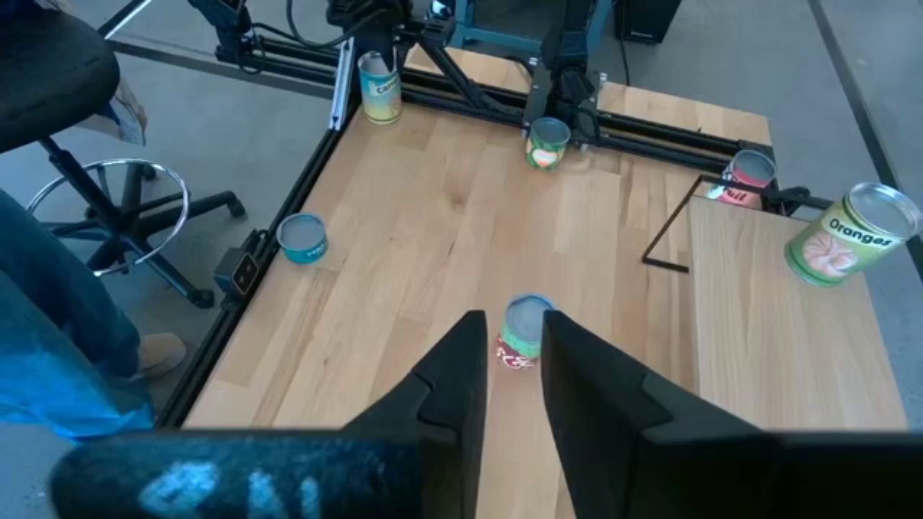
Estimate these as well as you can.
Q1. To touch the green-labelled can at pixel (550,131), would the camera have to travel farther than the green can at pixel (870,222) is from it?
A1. yes

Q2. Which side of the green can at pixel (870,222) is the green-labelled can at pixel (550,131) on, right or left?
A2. left

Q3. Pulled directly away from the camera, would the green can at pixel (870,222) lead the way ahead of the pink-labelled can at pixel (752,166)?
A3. no

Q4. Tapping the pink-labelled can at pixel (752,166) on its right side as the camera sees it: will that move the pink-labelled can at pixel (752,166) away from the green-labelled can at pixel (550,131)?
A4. no

